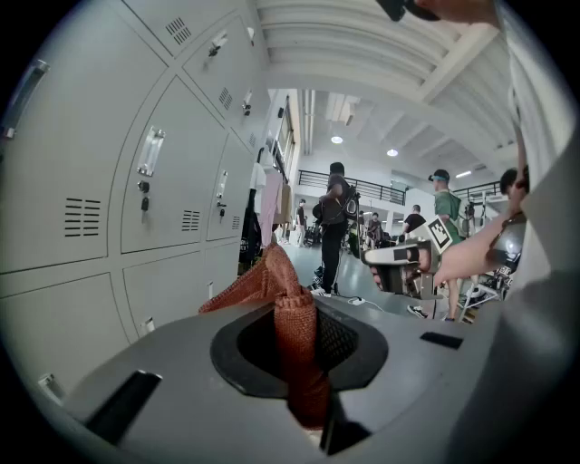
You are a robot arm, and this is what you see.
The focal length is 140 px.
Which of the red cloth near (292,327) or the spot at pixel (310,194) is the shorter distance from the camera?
red cloth near (292,327)

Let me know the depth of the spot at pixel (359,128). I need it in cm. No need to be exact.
402

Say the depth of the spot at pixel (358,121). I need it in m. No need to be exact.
3.77

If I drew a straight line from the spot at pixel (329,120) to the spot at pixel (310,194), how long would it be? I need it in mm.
2992

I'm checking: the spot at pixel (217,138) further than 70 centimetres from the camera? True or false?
false

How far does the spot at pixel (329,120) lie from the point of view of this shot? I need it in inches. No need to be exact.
159

